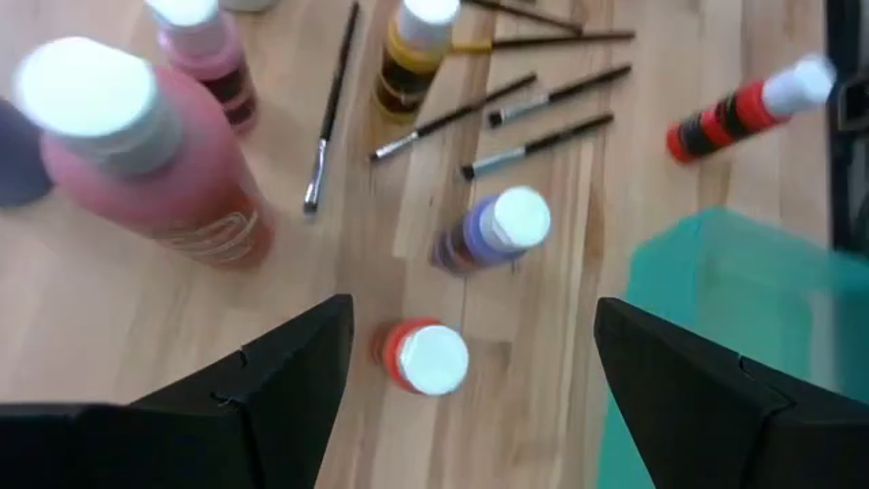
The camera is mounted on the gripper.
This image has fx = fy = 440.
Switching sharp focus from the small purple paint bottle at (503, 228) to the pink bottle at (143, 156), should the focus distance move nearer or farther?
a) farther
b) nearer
b) nearer
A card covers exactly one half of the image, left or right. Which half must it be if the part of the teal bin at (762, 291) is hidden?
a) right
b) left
a) right
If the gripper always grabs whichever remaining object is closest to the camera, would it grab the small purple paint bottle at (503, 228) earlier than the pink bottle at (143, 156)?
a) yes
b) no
b) no
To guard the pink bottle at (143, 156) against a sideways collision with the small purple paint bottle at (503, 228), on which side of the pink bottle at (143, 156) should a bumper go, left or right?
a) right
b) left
a) right
